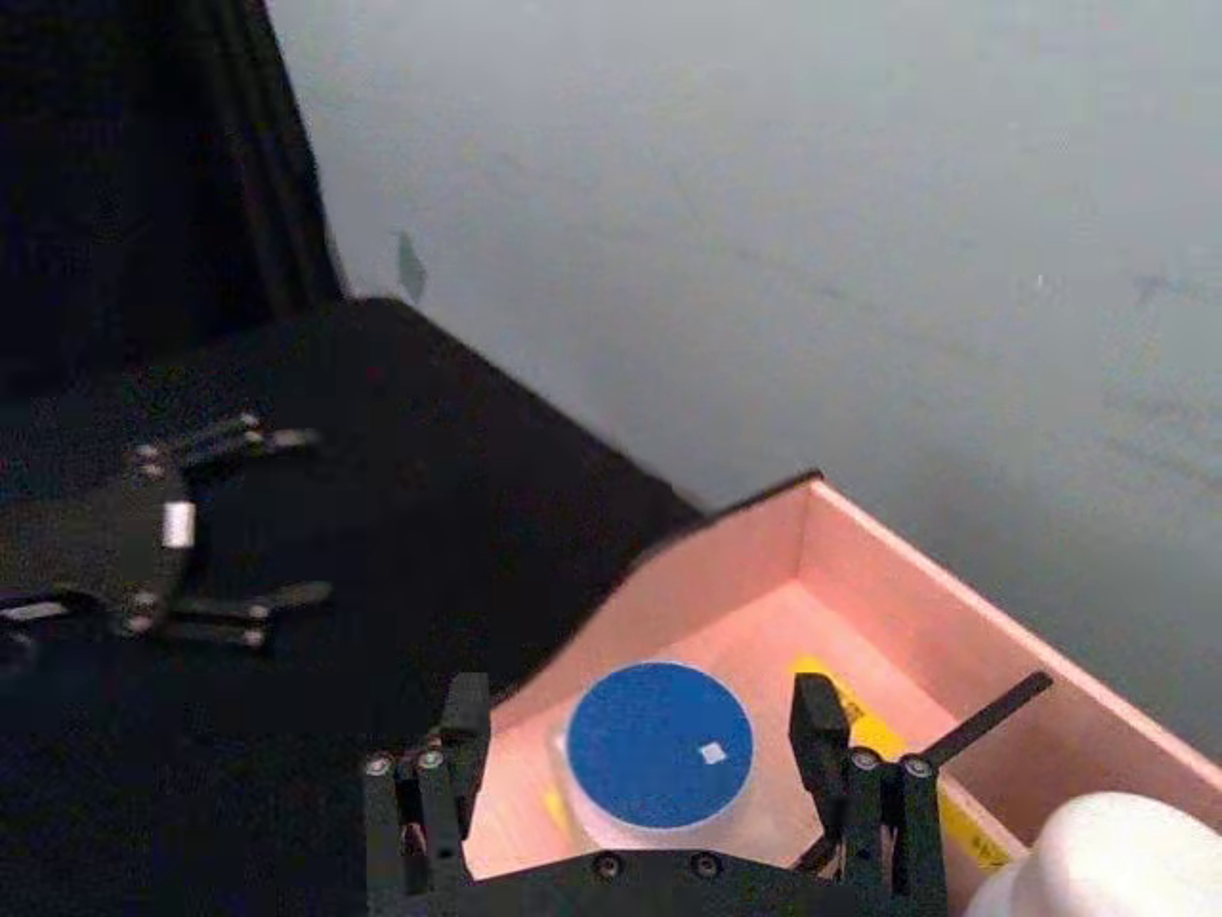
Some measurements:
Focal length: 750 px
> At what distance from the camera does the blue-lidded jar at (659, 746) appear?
about 20.5 cm
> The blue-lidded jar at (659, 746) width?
about 5.1 cm
